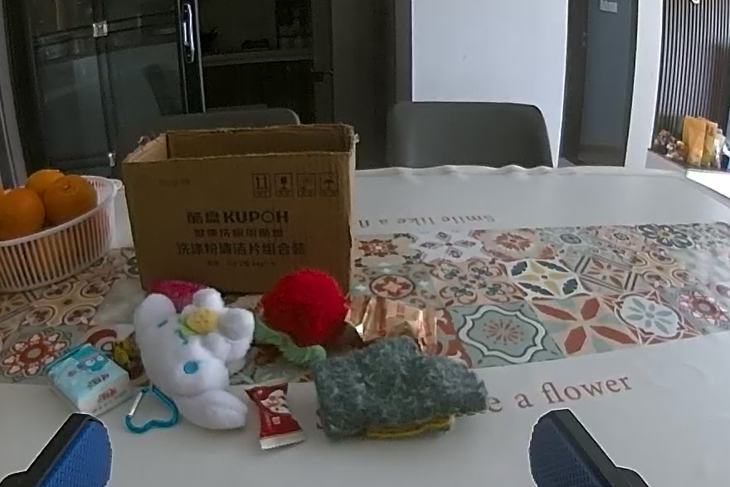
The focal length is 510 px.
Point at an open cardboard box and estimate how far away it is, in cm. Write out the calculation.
Location: (241, 216)
Endpoints: (129, 215), (352, 207)
Apparent size = √((352 - 129)² + (215 - 207)²) = 223 px
Real size ≈ 22.7 cm
Depth = focal length × real size / apparent size = 510 × 22.7 / 223 = 51.9 cm
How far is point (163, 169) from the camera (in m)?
0.479
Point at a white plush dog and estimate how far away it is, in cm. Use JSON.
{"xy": [196, 353], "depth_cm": 37.6}
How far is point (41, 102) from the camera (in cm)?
170.4
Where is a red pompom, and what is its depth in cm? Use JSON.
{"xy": [308, 308], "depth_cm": 41.9}
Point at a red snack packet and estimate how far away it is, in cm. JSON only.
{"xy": [276, 416], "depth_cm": 35.6}
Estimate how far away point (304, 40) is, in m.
3.434
